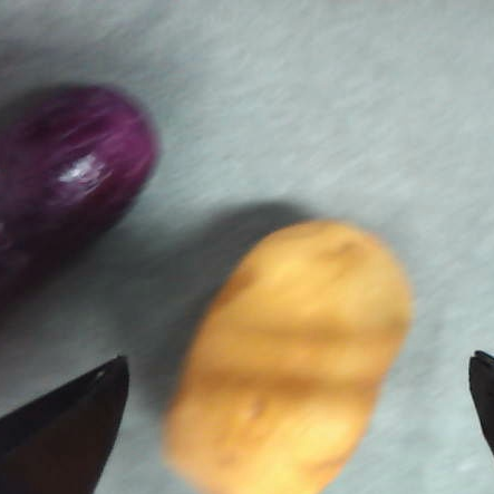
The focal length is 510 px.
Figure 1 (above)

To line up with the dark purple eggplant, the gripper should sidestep left.
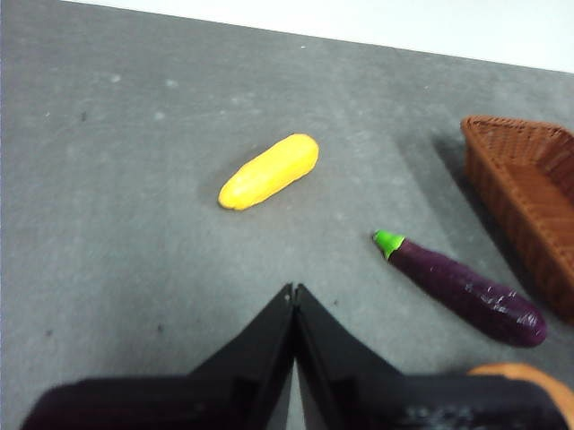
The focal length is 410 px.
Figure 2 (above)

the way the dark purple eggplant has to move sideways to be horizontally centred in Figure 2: left.
